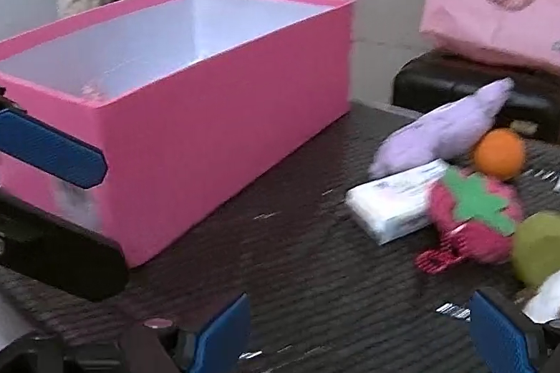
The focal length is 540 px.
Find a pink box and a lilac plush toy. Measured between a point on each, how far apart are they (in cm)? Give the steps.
Pink box: pixel (196, 86), depth ≈ 31.5 cm
Lilac plush toy: pixel (451, 128), depth ≈ 39.1 cm
Difference across the image ≈ 16.9 cm
Depth difference = 39.1 − 31.5 = 7.6 cm
Distance = √(difference across the image² + depth difference²) = √(16.9² + 7.6²) = 18.5 cm
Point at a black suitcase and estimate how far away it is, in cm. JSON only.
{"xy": [538, 109], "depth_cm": 95.8}
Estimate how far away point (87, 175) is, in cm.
20.0
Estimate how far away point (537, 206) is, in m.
0.38
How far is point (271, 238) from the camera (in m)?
0.35
